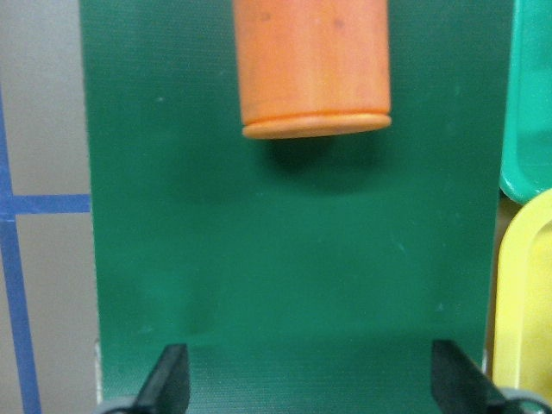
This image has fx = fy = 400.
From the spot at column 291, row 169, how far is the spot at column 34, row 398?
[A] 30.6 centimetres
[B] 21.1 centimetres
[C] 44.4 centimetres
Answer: B
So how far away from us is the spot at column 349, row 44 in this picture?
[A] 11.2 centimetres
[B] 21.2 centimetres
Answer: A
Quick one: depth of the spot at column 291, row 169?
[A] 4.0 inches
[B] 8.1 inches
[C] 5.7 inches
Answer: C
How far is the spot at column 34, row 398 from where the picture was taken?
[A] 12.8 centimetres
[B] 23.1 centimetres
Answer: B
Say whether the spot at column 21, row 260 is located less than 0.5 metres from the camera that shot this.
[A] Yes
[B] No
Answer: A
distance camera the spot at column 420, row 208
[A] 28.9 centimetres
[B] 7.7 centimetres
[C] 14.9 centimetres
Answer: C
